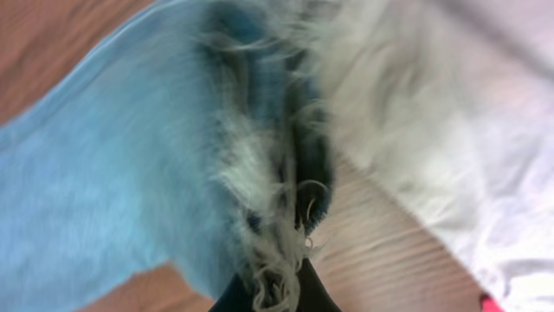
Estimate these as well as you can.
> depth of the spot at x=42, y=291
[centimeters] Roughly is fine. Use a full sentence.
The spot at x=42, y=291 is at a depth of 33 centimeters.
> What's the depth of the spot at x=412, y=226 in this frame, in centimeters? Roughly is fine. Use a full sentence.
The spot at x=412, y=226 has a depth from the camera of 24 centimeters.
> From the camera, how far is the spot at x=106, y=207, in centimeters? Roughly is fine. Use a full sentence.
Along the camera's viewing axis, the spot at x=106, y=207 is 27 centimeters out.
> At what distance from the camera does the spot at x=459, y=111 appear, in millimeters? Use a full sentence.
The estimated depth of the spot at x=459, y=111 from the camera is 170 millimeters.
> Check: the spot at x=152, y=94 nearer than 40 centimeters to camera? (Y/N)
Y
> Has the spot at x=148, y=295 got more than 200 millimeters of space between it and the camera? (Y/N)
Y
